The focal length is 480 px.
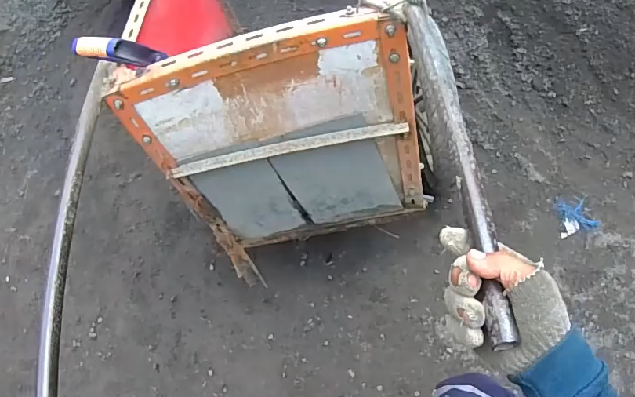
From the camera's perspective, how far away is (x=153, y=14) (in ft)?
3.40

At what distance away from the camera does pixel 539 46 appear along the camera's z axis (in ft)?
5.33

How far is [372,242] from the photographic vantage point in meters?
1.50

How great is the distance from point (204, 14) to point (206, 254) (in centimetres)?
78.2

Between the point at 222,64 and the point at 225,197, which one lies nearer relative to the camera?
the point at 222,64

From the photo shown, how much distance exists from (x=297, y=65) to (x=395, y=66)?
0.16 metres

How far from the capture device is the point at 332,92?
81.2 centimetres

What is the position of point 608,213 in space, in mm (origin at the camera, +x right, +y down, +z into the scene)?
(938, 26, 1363)

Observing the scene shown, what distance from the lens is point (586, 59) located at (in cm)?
155.0

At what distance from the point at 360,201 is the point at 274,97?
385mm

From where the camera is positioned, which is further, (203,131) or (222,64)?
(203,131)

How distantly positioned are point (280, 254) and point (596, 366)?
1.25 metres

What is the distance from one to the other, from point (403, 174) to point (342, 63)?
336mm

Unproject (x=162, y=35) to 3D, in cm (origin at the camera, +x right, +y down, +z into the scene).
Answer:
(-36.3, -38.3, 104.4)

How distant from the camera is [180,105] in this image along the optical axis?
2.648ft

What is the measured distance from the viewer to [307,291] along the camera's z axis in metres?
1.49

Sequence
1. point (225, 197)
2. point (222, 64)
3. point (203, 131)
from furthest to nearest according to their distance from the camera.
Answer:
point (225, 197) → point (203, 131) → point (222, 64)

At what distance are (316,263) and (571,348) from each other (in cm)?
119.3

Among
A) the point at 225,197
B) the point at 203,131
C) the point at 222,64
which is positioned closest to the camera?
the point at 222,64

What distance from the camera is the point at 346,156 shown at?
969 mm

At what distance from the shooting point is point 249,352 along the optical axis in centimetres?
144.3

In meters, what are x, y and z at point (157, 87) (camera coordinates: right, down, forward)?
(-0.267, -0.188, 0.759)
